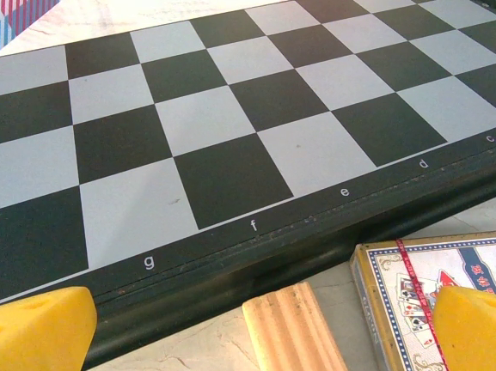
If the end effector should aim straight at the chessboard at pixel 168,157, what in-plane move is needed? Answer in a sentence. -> Shift it 4.1 centimeters left and 1.6 centimeters up.
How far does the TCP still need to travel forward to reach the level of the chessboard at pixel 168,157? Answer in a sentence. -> It's 6.9 centimeters.
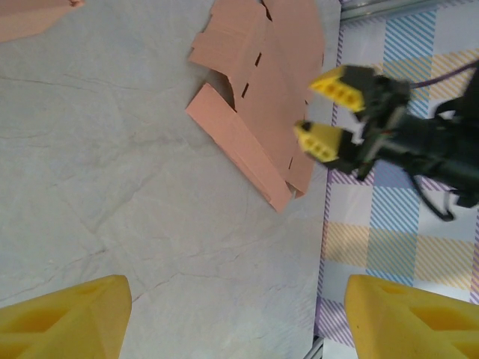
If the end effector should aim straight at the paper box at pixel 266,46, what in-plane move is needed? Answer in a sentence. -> Shift it 3.7 centimeters right and 6.3 centimeters up.
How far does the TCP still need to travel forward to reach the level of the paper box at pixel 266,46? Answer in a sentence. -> It's 30.6 centimeters.
